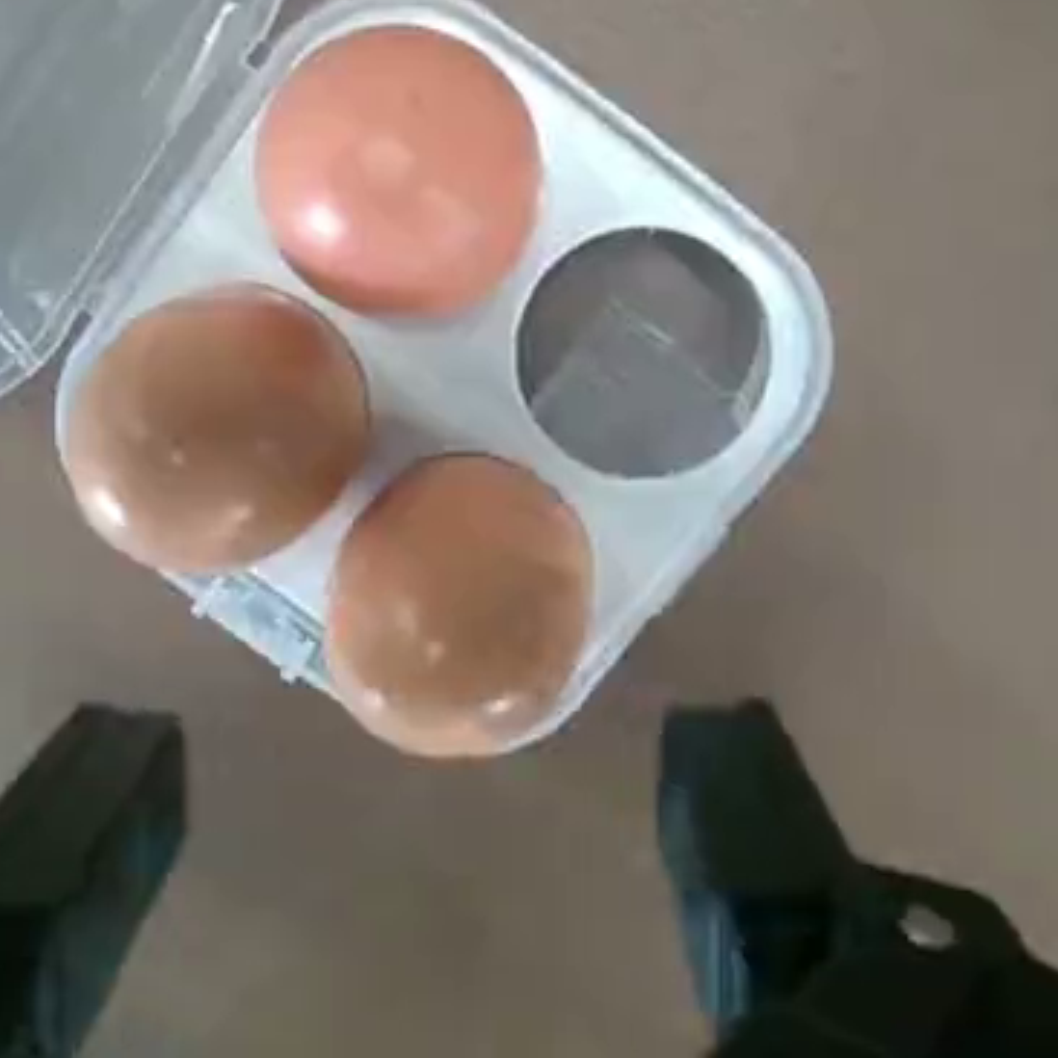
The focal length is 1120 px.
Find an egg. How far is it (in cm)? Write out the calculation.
Position in the image: (397, 160)
Edge pixels: (397, 27), (397, 313)
Apparent size = 313 − 27 = 286 px
True size ≈ 4.0 cm
Distance = focal length × true size / apparent size = 1120 × 4.0 / 286 = 15.7 cm
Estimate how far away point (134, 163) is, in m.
0.175
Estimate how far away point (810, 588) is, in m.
0.217
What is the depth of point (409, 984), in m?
0.236
